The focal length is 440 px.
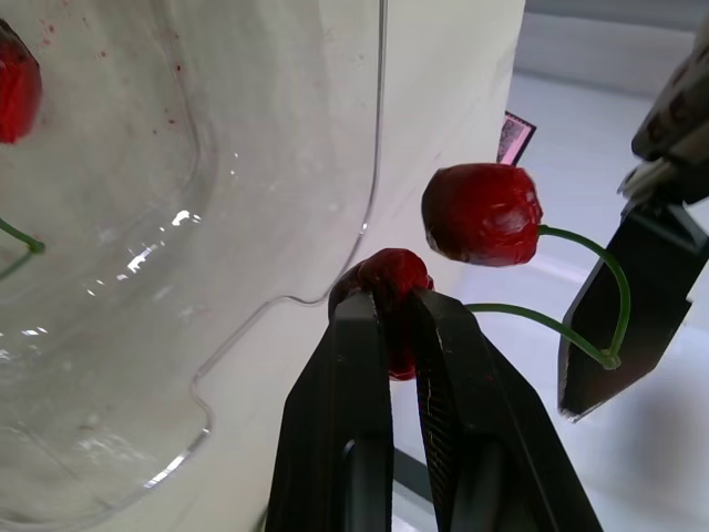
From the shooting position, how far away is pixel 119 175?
0.516 feet

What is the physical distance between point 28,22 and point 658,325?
0.651 feet

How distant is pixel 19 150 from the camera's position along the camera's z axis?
5.00 inches

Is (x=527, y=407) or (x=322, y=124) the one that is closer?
(x=527, y=407)

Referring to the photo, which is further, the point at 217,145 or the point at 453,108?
the point at 453,108

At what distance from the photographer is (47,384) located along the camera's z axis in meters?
0.156

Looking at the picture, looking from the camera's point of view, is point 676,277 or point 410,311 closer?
point 410,311

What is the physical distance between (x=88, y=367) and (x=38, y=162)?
0.262ft

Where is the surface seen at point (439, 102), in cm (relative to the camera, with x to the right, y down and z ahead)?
(7.8, -15.5, 40.6)

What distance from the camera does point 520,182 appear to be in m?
0.101

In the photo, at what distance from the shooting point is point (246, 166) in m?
0.210

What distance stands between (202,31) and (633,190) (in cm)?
16.8

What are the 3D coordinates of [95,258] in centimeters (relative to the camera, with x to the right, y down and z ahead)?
(-9.5, -0.4, 15.9)

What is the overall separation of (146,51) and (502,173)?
0.129 metres

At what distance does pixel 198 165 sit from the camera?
0.613ft

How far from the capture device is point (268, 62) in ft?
0.659

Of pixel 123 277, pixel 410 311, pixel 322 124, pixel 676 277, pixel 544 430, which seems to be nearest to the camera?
pixel 544 430

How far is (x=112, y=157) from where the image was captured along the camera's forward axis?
0.153 meters

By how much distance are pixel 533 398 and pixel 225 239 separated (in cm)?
17.8

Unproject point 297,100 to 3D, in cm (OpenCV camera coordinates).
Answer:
(-3.1, -8.8, 22.8)

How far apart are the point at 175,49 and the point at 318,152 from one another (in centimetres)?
11.1

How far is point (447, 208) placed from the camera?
0.103 m

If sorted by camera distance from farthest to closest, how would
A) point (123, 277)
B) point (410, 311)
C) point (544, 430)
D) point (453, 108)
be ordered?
1. point (453, 108)
2. point (123, 277)
3. point (410, 311)
4. point (544, 430)
